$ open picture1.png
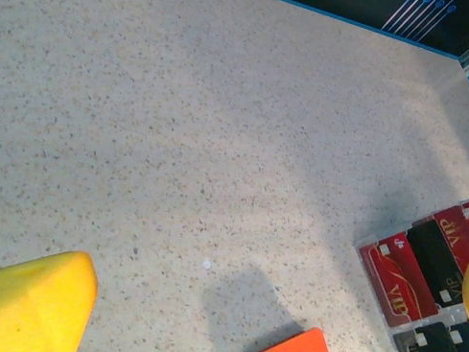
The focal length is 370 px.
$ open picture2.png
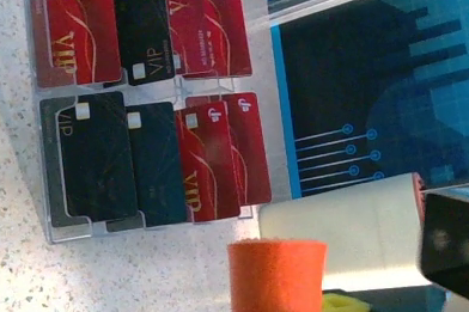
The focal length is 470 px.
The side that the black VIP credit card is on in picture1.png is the right.
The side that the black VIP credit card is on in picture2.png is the left.
